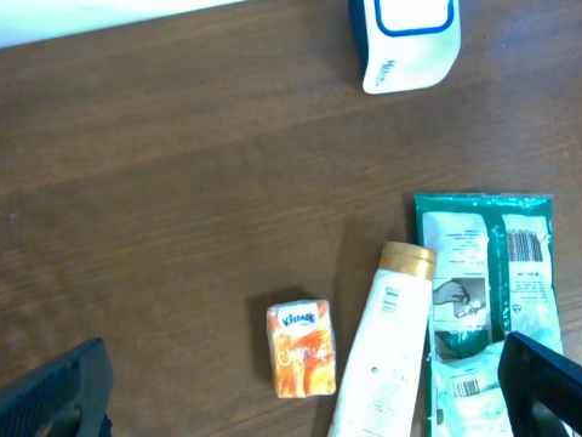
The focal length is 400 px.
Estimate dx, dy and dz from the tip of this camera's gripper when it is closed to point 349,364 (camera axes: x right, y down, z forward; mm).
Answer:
(48, 93, 243)

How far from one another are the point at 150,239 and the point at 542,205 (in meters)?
0.382

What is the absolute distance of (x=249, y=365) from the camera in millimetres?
353

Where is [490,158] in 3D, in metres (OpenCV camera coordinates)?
(0.209, -0.063, 0.402)

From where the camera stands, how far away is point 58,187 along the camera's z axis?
376mm

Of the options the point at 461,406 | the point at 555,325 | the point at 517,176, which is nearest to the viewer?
the point at 461,406

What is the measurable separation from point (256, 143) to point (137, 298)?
0.182 m

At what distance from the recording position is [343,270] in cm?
37.3

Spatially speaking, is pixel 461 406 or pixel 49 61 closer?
pixel 461 406

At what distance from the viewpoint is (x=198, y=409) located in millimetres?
344

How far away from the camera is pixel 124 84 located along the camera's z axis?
0.398m

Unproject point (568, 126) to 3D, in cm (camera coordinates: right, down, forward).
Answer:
(30.2, -10.0, 41.3)

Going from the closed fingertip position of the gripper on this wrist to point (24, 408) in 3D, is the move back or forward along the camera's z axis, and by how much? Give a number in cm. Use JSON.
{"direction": "back", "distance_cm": 2.6}

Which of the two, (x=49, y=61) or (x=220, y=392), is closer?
(x=220, y=392)

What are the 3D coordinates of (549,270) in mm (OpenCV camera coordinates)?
(251, 50, 368)

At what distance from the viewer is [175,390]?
13.63 inches

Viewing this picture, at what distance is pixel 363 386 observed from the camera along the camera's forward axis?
330 millimetres

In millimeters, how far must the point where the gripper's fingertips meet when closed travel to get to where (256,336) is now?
275

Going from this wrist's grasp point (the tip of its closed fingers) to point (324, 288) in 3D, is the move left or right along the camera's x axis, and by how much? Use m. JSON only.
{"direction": "right", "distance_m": 0.028}

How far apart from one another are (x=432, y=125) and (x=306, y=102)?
0.439 ft

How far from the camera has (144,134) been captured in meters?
0.390

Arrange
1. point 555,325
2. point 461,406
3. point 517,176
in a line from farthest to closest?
1. point 517,176
2. point 555,325
3. point 461,406

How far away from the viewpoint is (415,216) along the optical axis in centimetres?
37.9

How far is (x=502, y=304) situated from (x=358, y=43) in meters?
0.294

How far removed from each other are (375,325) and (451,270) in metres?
0.092

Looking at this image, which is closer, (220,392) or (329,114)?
(220,392)

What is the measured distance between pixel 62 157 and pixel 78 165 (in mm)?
17
